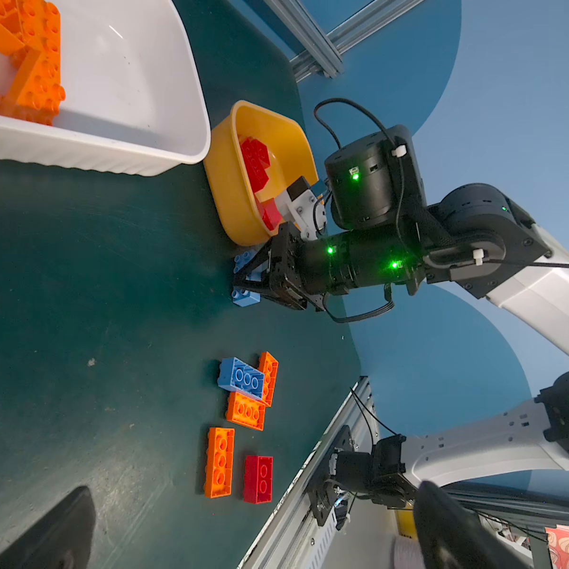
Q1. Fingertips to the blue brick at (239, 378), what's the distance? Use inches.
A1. 11.0 inches.

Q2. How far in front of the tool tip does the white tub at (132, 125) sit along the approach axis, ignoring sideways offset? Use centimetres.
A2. 29.3 centimetres.

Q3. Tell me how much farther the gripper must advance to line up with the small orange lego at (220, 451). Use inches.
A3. 6.9 inches.

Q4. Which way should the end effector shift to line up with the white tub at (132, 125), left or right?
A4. Left.

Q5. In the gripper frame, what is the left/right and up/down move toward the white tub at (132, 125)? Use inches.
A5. Left by 4.8 inches and up by 3.6 inches.

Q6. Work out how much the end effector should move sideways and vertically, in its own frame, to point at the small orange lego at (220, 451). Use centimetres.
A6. Left by 3.7 centimetres and down by 20.0 centimetres.

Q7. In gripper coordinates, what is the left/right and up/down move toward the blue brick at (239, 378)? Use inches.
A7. Left by 0.7 inches and down by 6.1 inches.

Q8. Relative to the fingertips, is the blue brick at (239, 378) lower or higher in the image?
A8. Higher.

